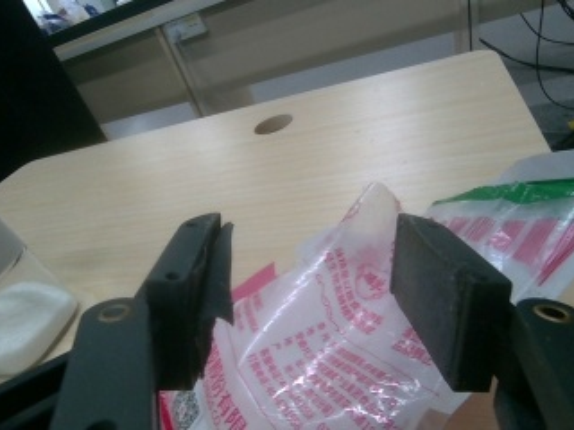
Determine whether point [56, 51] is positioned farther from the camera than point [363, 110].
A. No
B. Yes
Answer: B. Yes
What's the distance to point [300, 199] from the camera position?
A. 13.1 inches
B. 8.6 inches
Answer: A. 13.1 inches
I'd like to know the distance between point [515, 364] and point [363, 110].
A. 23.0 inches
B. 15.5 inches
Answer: B. 15.5 inches
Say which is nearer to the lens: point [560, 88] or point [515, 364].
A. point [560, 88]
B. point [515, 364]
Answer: B. point [515, 364]
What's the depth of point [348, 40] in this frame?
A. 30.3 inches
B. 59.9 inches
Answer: B. 59.9 inches
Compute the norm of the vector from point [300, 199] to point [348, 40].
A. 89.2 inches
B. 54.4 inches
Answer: B. 54.4 inches
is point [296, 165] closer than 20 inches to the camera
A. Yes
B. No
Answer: A. Yes
